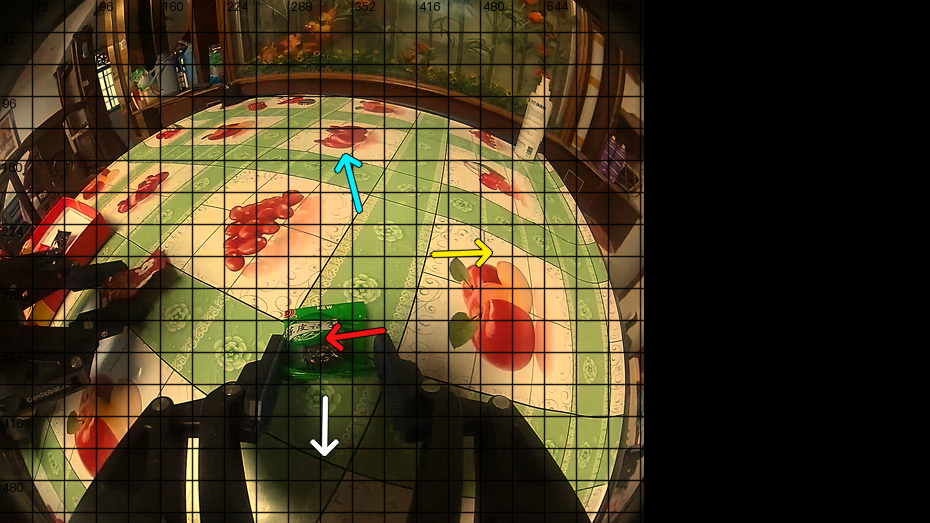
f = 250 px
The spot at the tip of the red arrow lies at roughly 4.4 inches from the camera.
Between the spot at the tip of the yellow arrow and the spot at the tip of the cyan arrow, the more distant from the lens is the spot at the tip of the cyan arrow.
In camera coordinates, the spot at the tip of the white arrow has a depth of 3.7 inches.
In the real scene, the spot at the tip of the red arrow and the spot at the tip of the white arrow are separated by 2.2 inches, point to point.
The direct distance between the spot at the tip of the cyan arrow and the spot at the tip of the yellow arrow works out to 7.2 inches.
